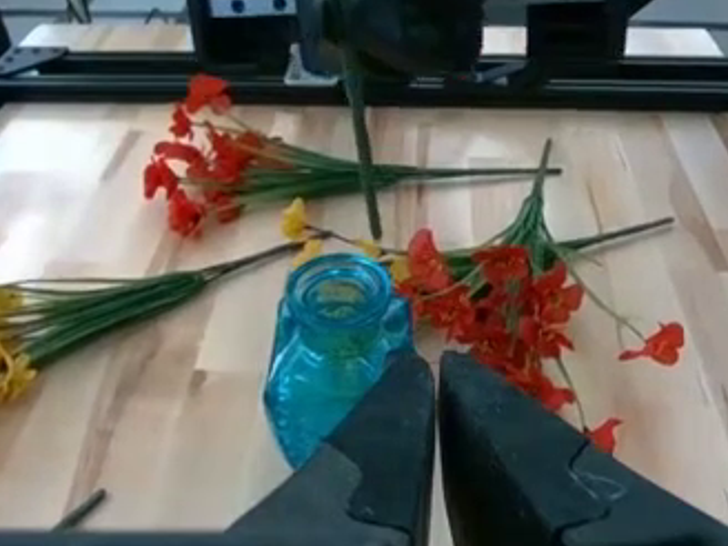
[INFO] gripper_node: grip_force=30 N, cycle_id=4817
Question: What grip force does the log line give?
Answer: The log line gives a grip force of 30 N.

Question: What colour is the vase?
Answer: The vase is a bright, see-through blue.

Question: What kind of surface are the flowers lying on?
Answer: They are lying on a light wooden tabletop.

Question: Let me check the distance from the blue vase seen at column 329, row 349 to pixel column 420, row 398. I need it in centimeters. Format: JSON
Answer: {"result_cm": 22.5}

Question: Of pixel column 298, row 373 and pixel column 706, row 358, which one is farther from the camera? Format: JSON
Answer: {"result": "pixel column 706, row 358"}

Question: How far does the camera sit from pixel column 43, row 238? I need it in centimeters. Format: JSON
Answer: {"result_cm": 54.2}

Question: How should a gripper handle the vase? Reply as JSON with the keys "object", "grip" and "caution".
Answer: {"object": "vase", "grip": "close gently around the neck or body", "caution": "avoid squeezing hard or tipping it over, as it may break"}

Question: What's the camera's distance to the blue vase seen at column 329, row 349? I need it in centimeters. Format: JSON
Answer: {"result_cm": 31.1}

